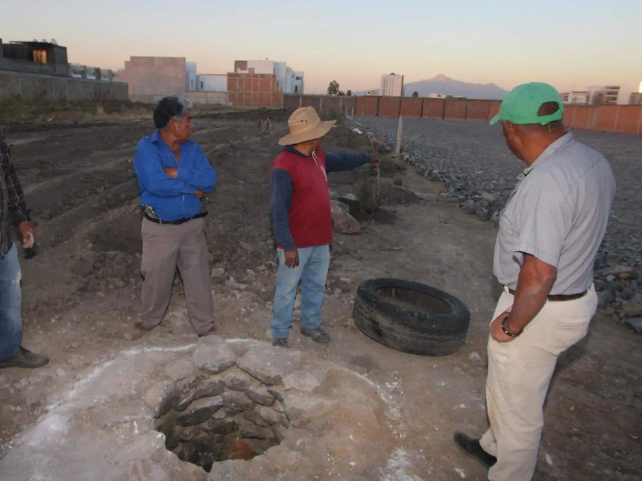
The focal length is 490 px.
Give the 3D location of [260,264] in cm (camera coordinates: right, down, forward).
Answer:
(-75, 30, 605)

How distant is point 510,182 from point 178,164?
11.2 meters

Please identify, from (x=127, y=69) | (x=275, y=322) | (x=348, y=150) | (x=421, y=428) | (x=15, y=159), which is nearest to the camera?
(x=421, y=428)

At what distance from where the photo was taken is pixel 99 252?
5712 mm

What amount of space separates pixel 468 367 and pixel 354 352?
93cm

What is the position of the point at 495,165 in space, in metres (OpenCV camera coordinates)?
(5.63, -2.44, 16.51)

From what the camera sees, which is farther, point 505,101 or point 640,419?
point 640,419

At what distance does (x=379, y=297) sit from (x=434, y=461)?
1.69m

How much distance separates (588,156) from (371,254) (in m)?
4.70

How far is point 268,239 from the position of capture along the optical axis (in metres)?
6.81

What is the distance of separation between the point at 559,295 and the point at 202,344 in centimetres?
252

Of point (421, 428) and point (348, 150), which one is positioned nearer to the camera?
point (421, 428)

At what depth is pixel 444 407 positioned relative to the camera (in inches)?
140

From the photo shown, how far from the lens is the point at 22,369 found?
3499 mm

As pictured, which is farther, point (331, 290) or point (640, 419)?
point (331, 290)

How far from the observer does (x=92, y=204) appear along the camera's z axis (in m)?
8.06

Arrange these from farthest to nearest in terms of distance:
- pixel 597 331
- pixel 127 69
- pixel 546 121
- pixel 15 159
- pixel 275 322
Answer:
pixel 127 69 > pixel 15 159 > pixel 597 331 > pixel 275 322 > pixel 546 121

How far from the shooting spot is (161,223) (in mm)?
3779

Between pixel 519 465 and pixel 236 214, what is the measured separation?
5.92 meters

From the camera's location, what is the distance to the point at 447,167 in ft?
50.5

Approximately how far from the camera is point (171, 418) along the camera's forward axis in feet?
11.2

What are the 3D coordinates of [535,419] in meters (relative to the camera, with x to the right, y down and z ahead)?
(1.04, 0.88, 2.52)

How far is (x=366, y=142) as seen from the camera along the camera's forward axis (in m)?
17.9
